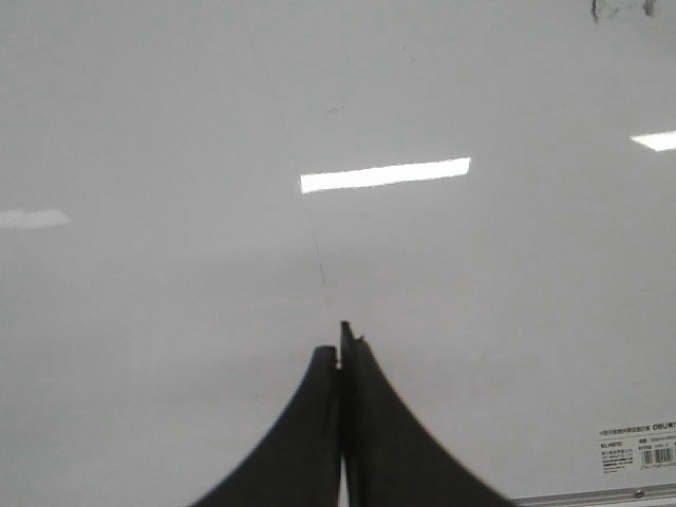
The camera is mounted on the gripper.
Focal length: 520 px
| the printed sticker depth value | 31.1 centimeters |
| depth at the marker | marker not found |
